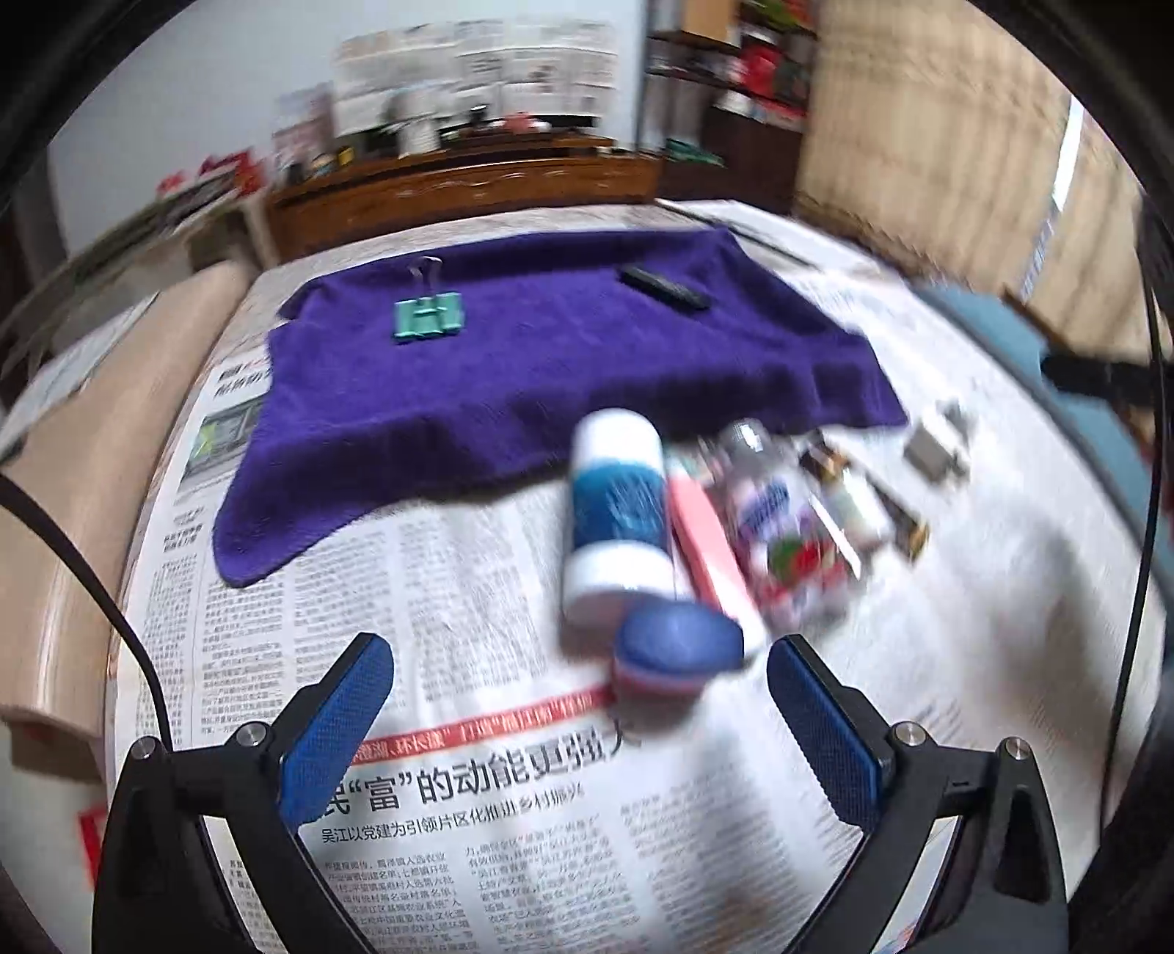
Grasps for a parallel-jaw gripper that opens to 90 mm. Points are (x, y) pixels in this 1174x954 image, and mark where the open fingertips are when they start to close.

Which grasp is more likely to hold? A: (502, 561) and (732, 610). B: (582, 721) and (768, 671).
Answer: A

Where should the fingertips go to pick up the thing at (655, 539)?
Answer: [[527, 578], [693, 552]]

